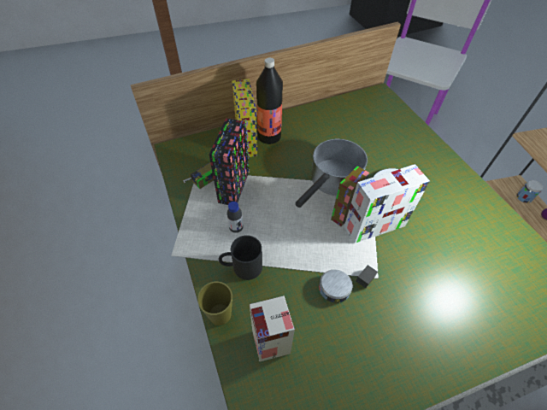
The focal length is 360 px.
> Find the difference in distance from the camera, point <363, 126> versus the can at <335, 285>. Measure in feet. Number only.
1.4
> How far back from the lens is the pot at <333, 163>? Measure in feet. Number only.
4.2
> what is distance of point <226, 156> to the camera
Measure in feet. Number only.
3.2
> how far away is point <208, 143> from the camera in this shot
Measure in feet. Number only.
4.4
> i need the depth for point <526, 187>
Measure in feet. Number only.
5.6
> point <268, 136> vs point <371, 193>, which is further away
point <268, 136>
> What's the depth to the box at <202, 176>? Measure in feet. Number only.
3.9
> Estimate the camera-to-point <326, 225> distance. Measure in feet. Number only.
3.7
